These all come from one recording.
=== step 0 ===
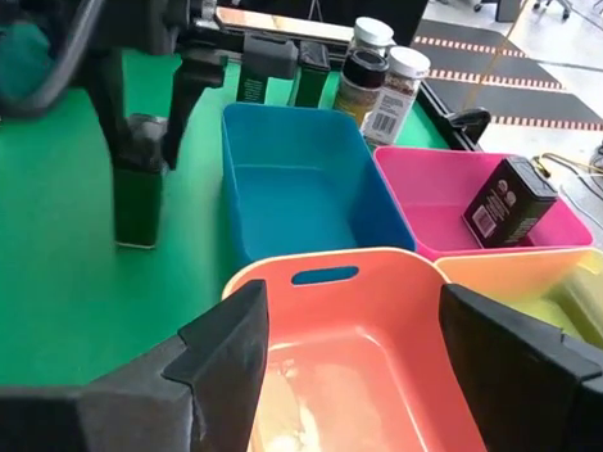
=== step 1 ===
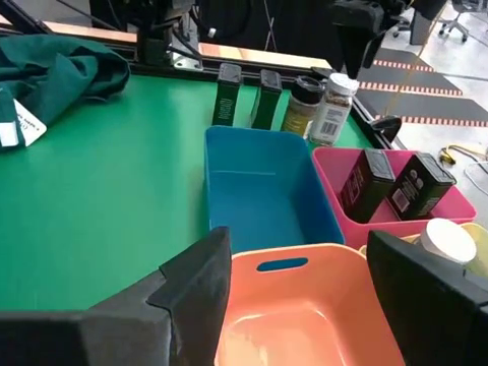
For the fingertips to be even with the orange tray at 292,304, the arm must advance 16.5 cm.
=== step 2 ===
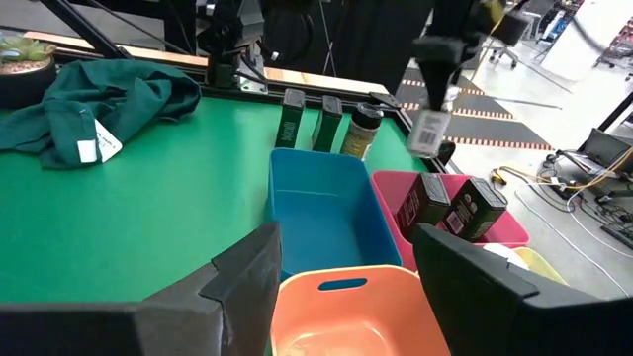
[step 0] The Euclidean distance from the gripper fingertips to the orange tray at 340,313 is 20.0 cm.
